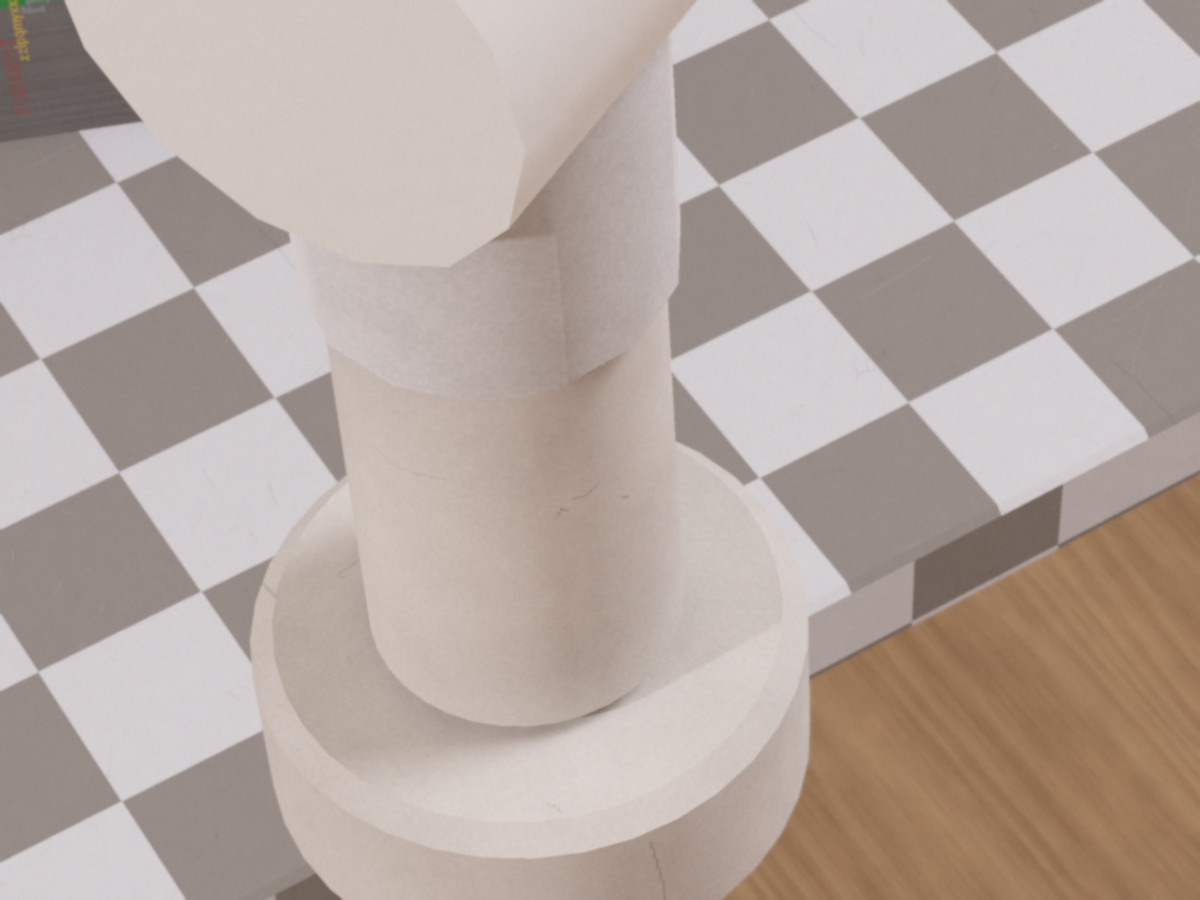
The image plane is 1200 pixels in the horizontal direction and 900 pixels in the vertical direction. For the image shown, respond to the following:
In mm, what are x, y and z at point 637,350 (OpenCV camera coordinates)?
(5, -13, 529)

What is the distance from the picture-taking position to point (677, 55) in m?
1.02

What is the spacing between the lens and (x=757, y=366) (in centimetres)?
95.1

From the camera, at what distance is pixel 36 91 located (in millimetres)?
996

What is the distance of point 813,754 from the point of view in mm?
2003

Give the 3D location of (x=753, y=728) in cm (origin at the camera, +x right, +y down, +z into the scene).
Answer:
(2.2, 4.1, 58.0)

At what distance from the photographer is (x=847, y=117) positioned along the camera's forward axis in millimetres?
1002

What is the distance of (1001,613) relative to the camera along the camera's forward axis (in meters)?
2.05

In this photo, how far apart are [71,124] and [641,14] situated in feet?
1.85

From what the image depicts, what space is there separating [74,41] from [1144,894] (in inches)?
42.72

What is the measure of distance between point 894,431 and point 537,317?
437 mm

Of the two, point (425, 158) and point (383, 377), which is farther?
point (383, 377)

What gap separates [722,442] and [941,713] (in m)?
1.10

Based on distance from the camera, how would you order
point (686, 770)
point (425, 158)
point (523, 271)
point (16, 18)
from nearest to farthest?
1. point (425, 158)
2. point (523, 271)
3. point (686, 770)
4. point (16, 18)

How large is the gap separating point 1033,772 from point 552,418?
4.892 feet

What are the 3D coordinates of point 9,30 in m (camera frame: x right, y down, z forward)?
(-0.146, -0.103, 0.978)

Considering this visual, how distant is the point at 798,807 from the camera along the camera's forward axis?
198.3 centimetres

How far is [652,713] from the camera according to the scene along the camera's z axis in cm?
58.0

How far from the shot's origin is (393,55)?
44.9 cm

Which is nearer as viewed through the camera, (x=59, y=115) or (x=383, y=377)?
(x=383, y=377)

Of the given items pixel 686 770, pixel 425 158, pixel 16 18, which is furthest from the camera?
pixel 16 18

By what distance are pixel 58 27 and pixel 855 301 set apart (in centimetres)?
20.8
